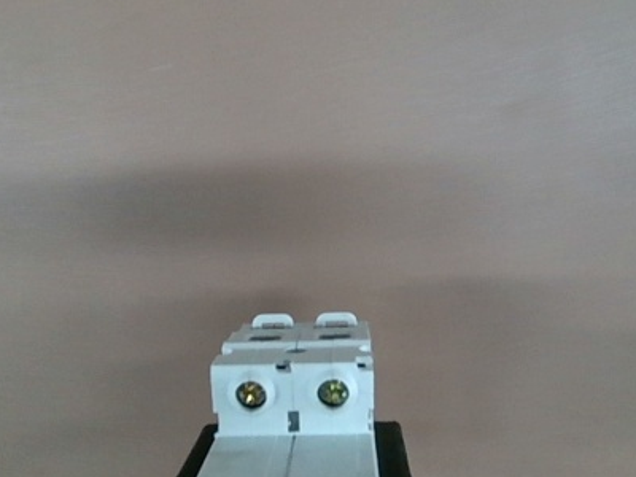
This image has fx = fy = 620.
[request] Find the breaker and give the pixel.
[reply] <296, 460>
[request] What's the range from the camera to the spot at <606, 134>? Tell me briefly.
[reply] That's 21.4 centimeters.
